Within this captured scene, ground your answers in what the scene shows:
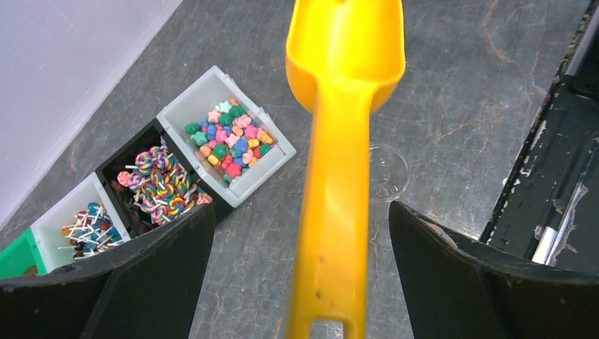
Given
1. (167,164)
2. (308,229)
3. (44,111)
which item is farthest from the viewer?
(44,111)

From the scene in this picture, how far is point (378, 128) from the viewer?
45.0 cm

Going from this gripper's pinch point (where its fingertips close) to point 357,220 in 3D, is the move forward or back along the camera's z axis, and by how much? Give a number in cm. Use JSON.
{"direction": "back", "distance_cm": 5.4}

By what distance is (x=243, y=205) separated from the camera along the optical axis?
45.9 cm

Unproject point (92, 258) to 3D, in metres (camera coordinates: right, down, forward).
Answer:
(-0.061, 0.025, 0.086)

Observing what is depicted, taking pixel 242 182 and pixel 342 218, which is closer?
pixel 342 218

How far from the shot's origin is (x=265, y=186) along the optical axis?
46.1 centimetres

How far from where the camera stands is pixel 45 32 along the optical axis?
1.695ft

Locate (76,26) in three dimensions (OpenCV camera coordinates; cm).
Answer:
(-41.3, -26.1, 54.8)

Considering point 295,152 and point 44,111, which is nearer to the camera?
point 295,152

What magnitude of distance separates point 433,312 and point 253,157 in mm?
393

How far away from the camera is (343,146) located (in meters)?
0.108

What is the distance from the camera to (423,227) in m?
0.107

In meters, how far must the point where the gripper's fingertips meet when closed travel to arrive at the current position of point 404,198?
0.291

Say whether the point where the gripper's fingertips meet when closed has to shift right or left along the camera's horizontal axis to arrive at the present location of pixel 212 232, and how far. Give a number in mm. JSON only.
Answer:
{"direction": "left", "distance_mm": 43}

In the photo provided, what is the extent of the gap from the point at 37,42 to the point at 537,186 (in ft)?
2.586

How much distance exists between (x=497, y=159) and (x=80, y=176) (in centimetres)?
68.6

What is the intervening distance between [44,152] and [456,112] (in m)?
0.740

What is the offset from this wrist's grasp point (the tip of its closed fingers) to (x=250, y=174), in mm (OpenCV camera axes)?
(-73, -13, 276)

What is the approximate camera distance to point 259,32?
0.574m

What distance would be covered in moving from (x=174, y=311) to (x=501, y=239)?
1.256ft

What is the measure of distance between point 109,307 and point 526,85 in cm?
51.8

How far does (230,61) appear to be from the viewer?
1.857ft

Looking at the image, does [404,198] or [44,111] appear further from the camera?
[44,111]

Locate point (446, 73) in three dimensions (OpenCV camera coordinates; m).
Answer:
(0.212, -0.145, 0.454)

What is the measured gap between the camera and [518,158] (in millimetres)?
391

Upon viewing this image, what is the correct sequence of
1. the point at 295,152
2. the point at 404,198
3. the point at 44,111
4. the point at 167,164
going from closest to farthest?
1. the point at 404,198
2. the point at 295,152
3. the point at 167,164
4. the point at 44,111
